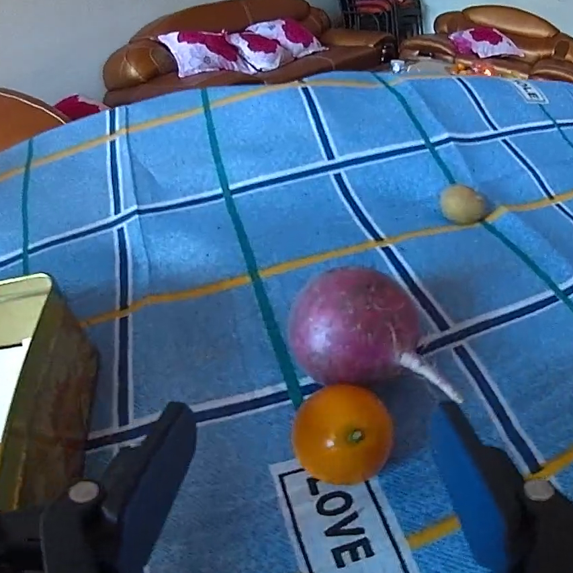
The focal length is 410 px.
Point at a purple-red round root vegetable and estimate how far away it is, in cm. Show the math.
Position in the image: (355, 327)
Edge pixels: (372, 382), (386, 276)
Apparent span = √((386 − 372)² + (382 − 276)²) = 107 px
Actual span ≈ 4.0 cm
Distance = focal length × actual span / apparent span = 410 × 4.0 / 107 = 15.3 cm
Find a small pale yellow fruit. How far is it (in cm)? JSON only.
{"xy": [463, 206], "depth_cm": 24.8}
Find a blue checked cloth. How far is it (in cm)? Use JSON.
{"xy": [180, 218], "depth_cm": 25.6}
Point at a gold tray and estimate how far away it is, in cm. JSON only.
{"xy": [46, 427], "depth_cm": 12.6}
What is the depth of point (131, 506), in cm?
6.7
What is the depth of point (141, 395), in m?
0.174
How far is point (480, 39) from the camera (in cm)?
253.0
